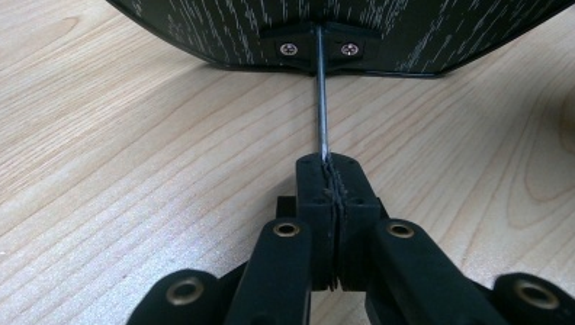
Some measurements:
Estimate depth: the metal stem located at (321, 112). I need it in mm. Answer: 121 millimeters
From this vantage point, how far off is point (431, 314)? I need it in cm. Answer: 4.8 centimeters
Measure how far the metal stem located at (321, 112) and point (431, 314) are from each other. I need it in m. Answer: 0.085 meters
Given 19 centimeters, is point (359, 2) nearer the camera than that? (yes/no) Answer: yes
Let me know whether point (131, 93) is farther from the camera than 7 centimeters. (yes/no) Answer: yes
